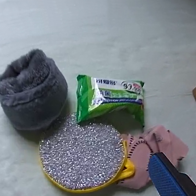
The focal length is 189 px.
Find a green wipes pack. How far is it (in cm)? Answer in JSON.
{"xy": [109, 97], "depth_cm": 22.9}
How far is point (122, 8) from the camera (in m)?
0.38
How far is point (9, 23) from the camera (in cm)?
32.0
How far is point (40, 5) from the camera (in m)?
0.35
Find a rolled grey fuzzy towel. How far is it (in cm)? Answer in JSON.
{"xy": [31, 94], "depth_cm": 19.5}
